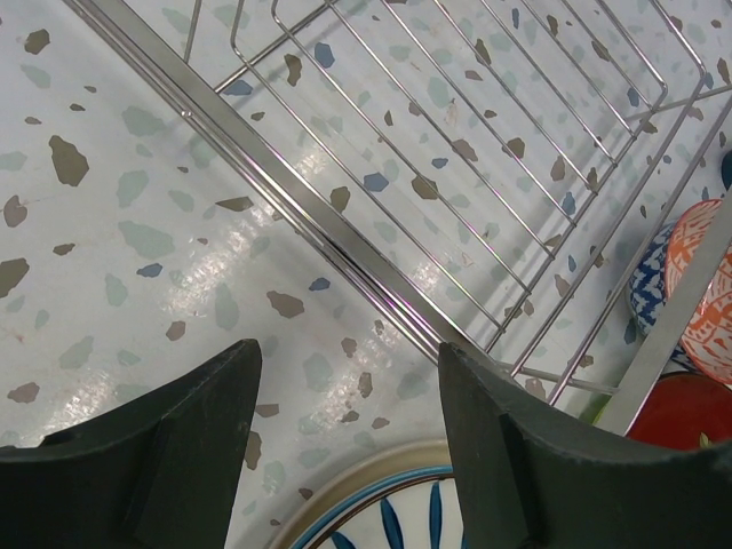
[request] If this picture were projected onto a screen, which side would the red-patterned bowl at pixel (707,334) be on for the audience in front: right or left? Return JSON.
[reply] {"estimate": "right"}
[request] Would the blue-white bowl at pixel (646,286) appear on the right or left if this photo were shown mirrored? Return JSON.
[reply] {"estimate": "left"}
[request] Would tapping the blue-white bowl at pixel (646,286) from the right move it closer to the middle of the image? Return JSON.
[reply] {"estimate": "yes"}
